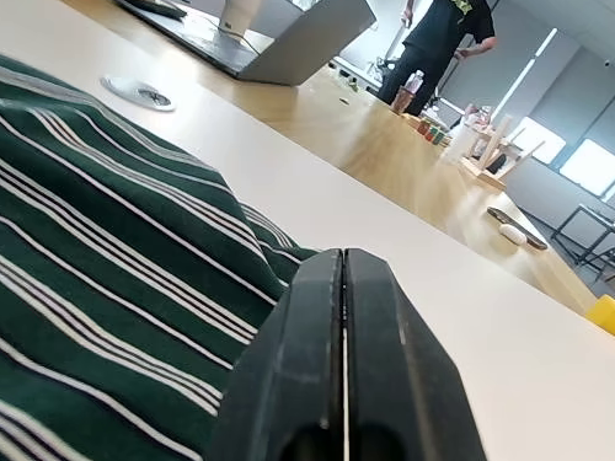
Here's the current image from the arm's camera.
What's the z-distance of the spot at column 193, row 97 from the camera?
43.3 cm
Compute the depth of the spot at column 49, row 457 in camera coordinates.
10.2 cm
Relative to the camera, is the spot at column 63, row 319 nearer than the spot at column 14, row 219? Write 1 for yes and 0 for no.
1
